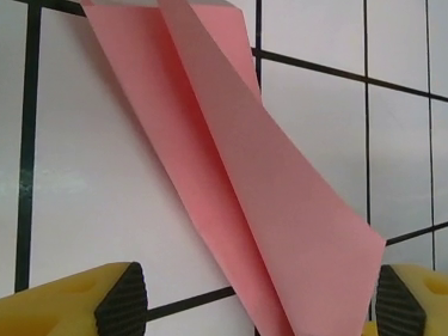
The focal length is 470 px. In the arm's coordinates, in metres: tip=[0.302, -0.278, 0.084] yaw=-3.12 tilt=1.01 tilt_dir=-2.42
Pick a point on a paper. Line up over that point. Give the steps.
Paper: pixel (298, 256)
Going straight down, the gripper lands at: (68, 245)
Error right in the image ≈ 0.070 m
Error up in the image ≈ -0.009 m
Image right, in the arm's axes = (cos(yaw), sin(yaw)) = (cos(-3.12), sin(-3.12)) = (-1.000, -0.022)
Image up, in the arm's axes = (-sin(yaw), cos(yaw)) = (0.022, -1.000)
Move = error right × image right + error up × image up = 0.070 × (-1.000, -0.022) + (-0.009) × (0.022, -1.000) = (-0.070, 0.007) m
Target = tip + move = (0.302, -0.278) + (-0.070, 0.007) = (0.232, -0.271) m
Distance to move = √((-0.070)² + 0.007²) = 0.070 m
Lined up before the move (within 0.02 m)? 0.070 ≥ 0.02, so no
